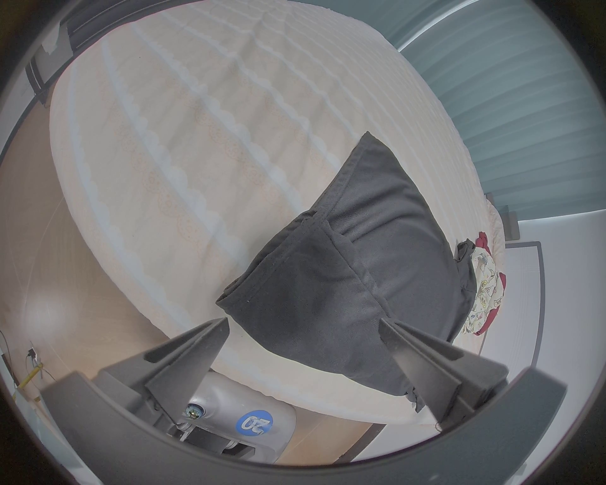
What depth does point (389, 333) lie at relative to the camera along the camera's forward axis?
0.250 feet

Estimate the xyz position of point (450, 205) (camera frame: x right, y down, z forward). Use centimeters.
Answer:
(42.0, -10.6, 35.8)

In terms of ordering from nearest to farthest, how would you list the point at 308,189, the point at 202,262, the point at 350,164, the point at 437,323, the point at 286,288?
the point at 202,262 → the point at 286,288 → the point at 308,189 → the point at 350,164 → the point at 437,323

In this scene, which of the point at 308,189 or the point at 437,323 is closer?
the point at 308,189

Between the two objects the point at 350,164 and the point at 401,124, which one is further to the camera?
the point at 401,124

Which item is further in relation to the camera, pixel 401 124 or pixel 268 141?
pixel 401 124

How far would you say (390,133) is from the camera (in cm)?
25.7

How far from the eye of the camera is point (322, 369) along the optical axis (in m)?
0.16

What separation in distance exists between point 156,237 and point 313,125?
0.694 feet

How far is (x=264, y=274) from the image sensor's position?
0.13 m

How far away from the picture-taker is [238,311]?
12.2cm

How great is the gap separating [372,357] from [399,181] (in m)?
0.27

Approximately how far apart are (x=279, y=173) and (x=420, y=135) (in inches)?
17.05

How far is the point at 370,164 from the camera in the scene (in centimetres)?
20.5

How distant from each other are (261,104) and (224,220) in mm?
146

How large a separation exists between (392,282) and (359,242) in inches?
3.41

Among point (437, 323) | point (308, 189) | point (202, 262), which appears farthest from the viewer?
point (437, 323)

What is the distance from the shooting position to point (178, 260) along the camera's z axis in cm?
11.6

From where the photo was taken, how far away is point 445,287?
0.29 metres

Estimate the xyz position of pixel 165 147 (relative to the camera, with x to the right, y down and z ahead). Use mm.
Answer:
(-129, -89, 112)

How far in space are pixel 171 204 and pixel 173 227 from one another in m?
0.02

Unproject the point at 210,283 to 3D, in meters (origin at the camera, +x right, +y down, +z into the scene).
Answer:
(-0.077, 0.034, 0.126)

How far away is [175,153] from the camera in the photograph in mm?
117
